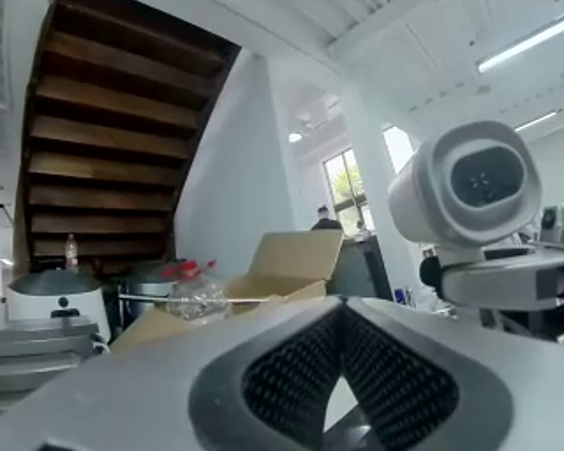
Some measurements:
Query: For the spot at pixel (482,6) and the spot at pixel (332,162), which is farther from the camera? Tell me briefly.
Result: Probably the spot at pixel (332,162).
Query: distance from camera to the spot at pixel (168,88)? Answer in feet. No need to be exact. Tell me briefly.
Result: That's 5 feet.
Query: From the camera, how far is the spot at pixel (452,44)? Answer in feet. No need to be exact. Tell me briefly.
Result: The camera is 6 feet from the spot at pixel (452,44).
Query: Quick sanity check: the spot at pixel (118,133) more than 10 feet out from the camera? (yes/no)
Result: no
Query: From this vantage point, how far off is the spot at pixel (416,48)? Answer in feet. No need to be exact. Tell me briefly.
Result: Approximately 6 feet.
